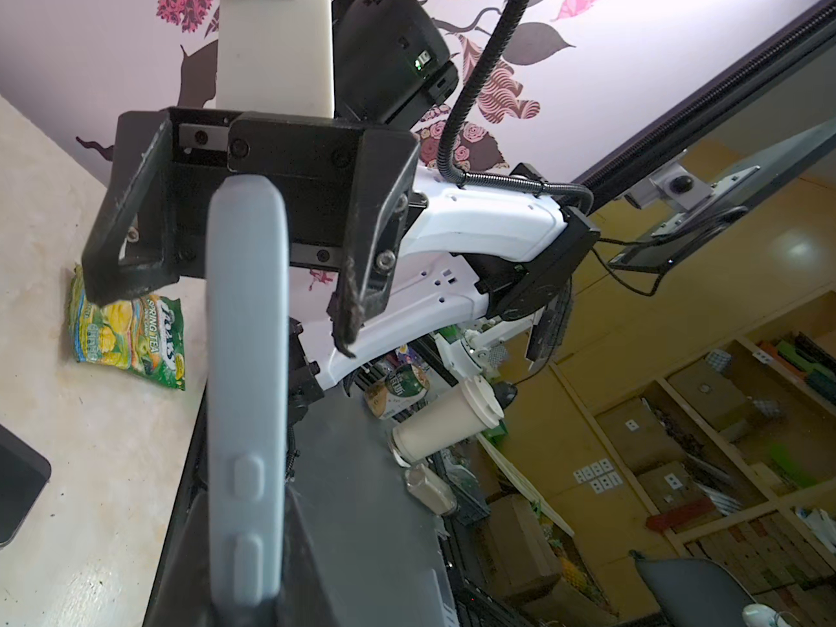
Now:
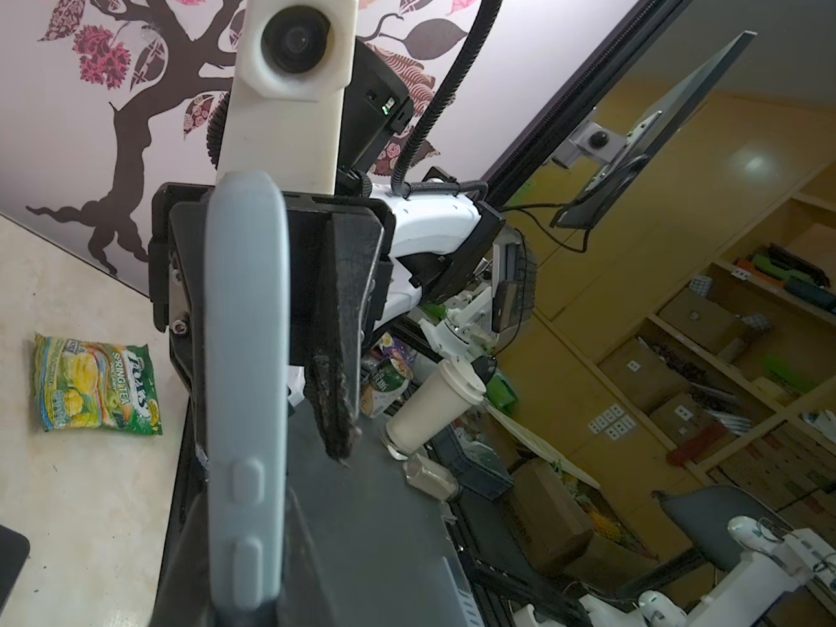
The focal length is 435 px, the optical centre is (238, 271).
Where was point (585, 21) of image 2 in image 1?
[696, 55]
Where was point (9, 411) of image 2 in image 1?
[42, 335]
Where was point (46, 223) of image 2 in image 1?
[94, 158]
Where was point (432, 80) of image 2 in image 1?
[520, 87]
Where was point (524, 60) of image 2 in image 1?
[621, 85]
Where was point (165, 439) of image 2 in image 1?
[186, 395]
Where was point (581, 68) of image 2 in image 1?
[679, 105]
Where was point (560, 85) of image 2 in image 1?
[652, 119]
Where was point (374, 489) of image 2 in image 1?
[376, 489]
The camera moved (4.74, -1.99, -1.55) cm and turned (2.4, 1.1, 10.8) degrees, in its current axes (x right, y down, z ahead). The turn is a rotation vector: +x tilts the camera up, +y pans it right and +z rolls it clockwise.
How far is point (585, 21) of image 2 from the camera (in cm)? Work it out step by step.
Match in image 1: (696, 55)
Lens distortion: small, but non-square pixels can throw off triangulation
Estimated depth ≈ 62.2 cm
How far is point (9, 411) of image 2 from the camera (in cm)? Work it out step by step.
Match in image 1: (42, 335)
Lens distortion: small, but non-square pixels can throw off triangulation
Estimated depth ≈ 45.8 cm
